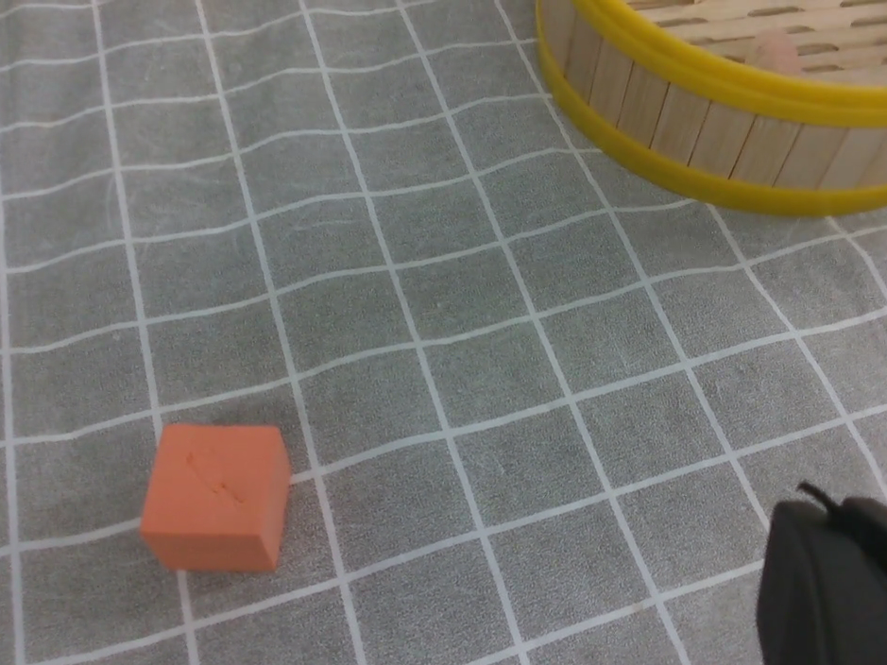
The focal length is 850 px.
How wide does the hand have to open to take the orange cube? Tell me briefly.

Just about 43 millimeters.

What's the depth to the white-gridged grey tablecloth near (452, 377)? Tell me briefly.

Roughly 320 millimeters from the viewpoint.

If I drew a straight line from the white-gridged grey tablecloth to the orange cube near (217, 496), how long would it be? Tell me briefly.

approx 100 millimeters

